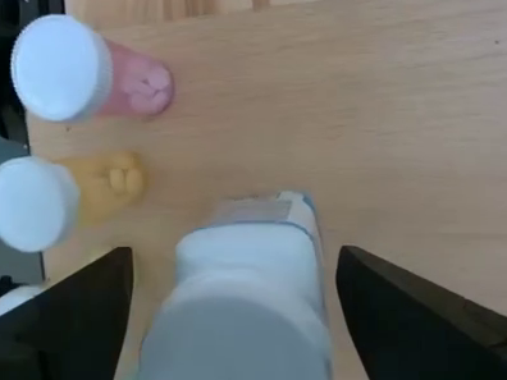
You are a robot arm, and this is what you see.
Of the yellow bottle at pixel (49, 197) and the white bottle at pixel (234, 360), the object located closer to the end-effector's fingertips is the white bottle.
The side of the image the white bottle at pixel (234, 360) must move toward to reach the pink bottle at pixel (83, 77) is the left.
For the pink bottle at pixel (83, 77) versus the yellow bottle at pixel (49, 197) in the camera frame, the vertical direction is up.
